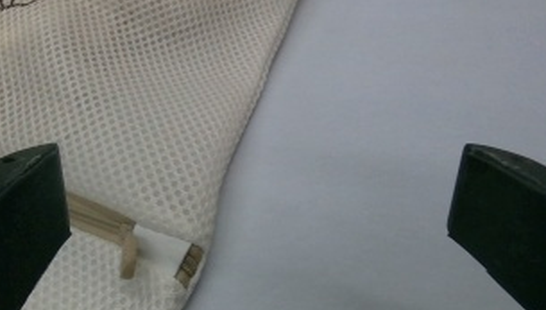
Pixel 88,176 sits 16.1 centimetres from the camera.
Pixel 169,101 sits 18.5 centimetres from the camera.
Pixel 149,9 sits 20.5 centimetres from the camera.
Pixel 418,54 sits 20.7 centimetres from the camera.
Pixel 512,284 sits 7.5 centimetres from the camera.
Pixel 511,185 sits 7.2 centimetres from the camera.
